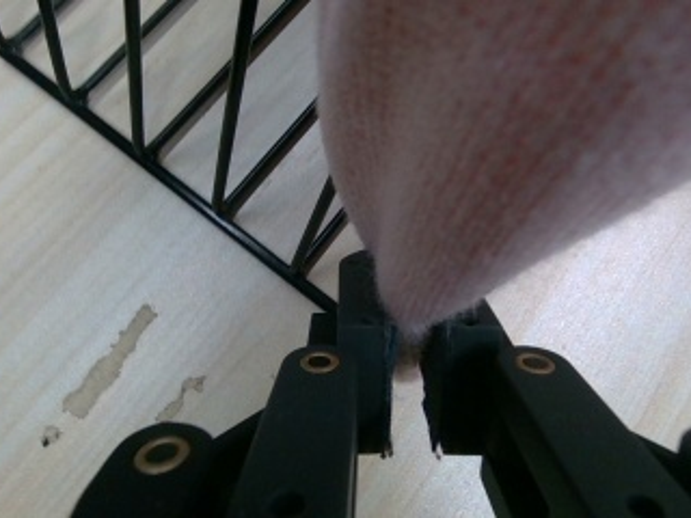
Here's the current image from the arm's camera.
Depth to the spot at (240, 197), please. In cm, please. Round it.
16
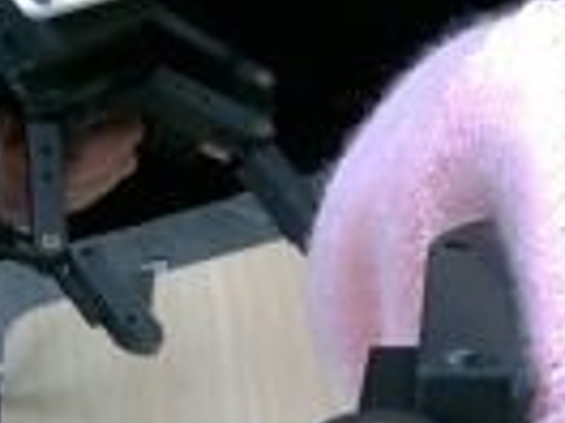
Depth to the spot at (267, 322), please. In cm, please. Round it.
60
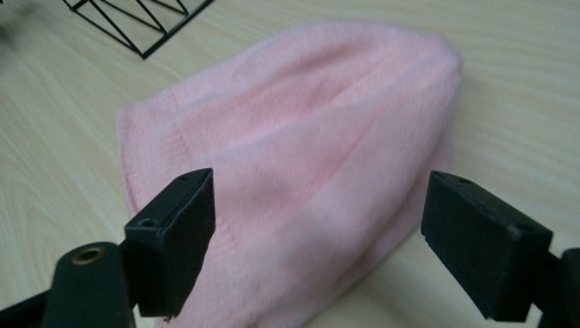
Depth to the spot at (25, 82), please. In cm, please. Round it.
32
